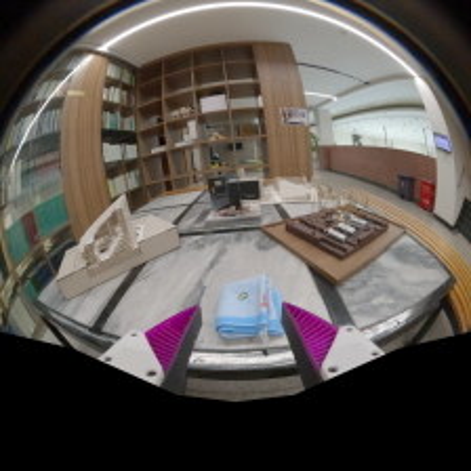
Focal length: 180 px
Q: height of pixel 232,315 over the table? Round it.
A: 4 cm
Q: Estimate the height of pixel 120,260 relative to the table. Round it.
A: 5 cm
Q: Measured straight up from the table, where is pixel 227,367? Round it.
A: 0 cm
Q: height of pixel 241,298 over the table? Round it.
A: 4 cm
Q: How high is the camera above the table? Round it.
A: 31 cm
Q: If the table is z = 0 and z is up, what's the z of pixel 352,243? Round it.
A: 3 cm
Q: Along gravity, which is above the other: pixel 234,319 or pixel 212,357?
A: Pixel 234,319
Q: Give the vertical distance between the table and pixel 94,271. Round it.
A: 6 cm
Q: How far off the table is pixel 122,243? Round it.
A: 10 cm
